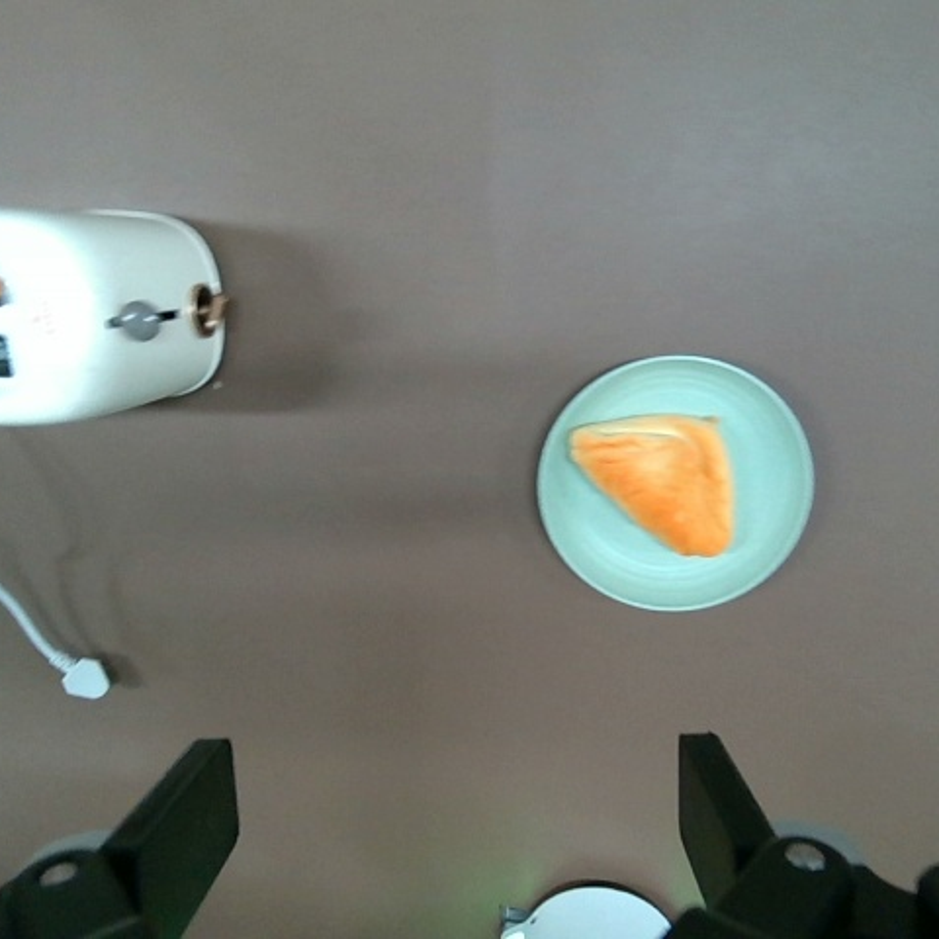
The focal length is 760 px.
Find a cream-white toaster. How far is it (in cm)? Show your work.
Position in the image: (63, 333)
Edge pixels: (51, 214), (51, 421)
Apparent size = 421 − 214 = 207 px
Real size ≈ 12.3 cm
Distance = focal length × real size / apparent size = 760 × 12.3 / 207 = 45.2 cm
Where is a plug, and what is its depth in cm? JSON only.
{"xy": [83, 681], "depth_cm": 66.5}
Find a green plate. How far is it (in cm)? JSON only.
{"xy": [585, 535], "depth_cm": 59.2}
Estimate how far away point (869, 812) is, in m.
0.642
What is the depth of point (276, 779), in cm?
70.6
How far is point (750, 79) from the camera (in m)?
0.506
